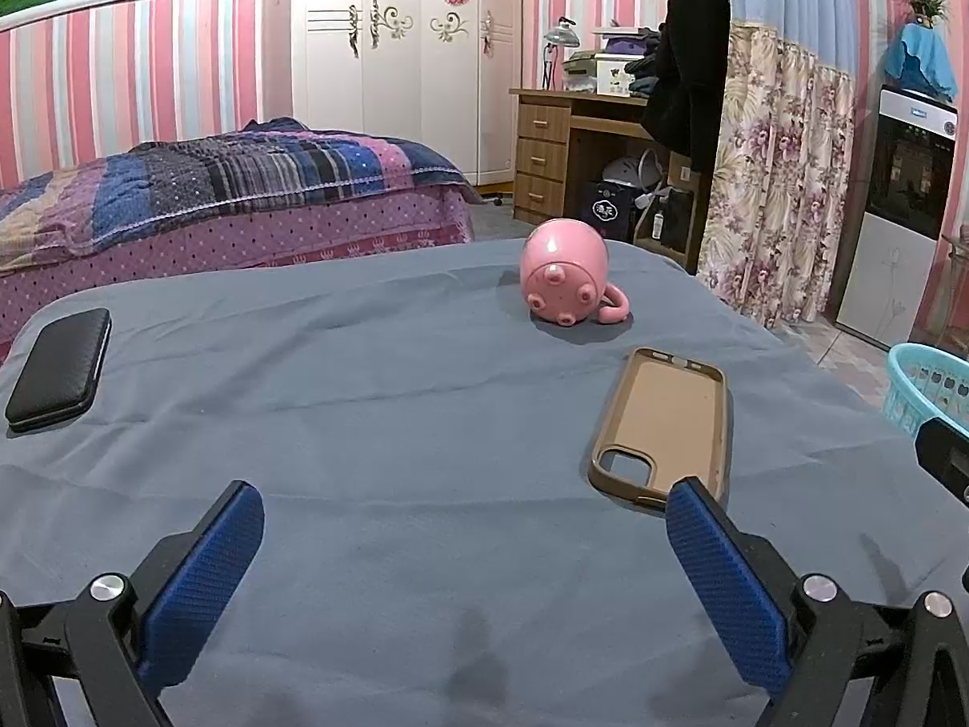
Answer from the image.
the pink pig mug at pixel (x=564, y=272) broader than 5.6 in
no

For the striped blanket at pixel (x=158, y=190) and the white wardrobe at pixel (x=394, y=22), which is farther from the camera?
white wardrobe

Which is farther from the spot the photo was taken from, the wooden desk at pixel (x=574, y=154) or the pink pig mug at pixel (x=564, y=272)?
wooden desk

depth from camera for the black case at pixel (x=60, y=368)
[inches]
11.8

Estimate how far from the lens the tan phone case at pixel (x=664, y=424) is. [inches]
11.4

